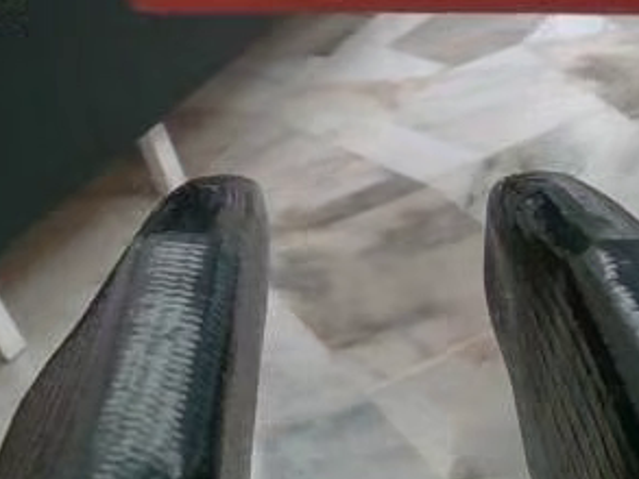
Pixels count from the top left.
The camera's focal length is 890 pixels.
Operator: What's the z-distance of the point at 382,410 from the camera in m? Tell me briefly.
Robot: It's 1.146 m away.
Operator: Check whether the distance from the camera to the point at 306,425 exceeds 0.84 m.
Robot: yes
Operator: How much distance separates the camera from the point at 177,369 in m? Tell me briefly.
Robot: The point at 177,369 sits about 0.061 m away.
